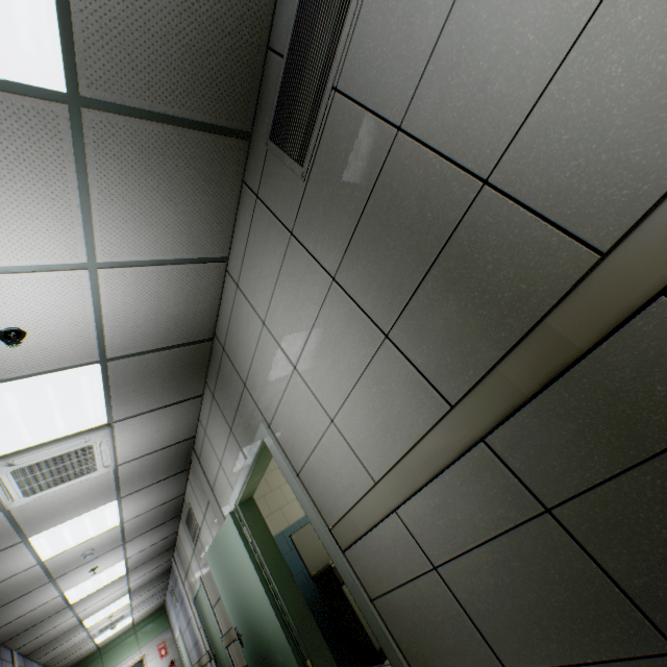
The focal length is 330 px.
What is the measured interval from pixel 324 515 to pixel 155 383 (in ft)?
7.23

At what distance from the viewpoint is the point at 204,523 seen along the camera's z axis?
5.41 meters

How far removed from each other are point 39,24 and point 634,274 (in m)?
2.48

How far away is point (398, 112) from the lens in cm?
144

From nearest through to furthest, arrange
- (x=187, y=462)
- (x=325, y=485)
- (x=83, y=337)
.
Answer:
(x=325, y=485), (x=83, y=337), (x=187, y=462)

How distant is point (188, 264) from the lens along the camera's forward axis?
2.71 metres

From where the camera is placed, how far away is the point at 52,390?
2809mm

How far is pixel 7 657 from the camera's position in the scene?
6195mm

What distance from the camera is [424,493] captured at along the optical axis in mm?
1746

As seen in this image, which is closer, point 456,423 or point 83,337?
point 456,423

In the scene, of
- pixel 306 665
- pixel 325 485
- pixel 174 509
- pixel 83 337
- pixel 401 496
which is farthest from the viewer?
pixel 174 509

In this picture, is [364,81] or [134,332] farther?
[134,332]

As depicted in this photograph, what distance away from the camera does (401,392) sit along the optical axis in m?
1.73

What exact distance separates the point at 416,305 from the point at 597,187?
2.49 ft

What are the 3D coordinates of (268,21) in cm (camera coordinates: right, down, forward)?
(-37, -178, 190)

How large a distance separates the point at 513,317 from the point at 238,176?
2.12 m

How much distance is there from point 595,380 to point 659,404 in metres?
0.16

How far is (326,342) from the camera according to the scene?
212cm

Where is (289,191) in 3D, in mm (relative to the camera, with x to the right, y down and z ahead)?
(-281, -903, 2117)

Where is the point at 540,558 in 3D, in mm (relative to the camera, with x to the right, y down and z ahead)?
(837, 908, 1349)

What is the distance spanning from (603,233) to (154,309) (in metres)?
2.96

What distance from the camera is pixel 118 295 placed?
2.55 metres

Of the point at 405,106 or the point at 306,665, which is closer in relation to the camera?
the point at 405,106
